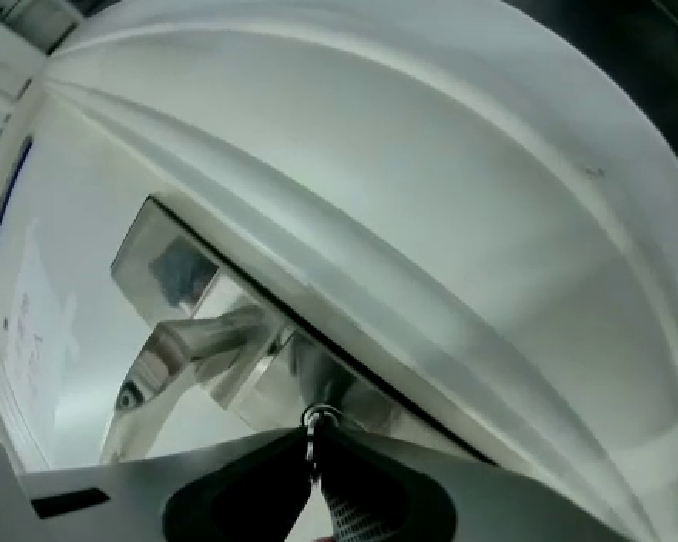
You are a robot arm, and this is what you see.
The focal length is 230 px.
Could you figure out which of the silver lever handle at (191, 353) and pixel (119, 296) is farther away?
pixel (119, 296)
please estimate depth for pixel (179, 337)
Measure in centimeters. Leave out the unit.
7.2
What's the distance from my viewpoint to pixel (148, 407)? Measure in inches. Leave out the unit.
2.4
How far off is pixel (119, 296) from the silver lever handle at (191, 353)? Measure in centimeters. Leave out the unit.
14.1
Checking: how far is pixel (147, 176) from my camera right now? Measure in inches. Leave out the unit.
6.0
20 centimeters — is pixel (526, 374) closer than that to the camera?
yes
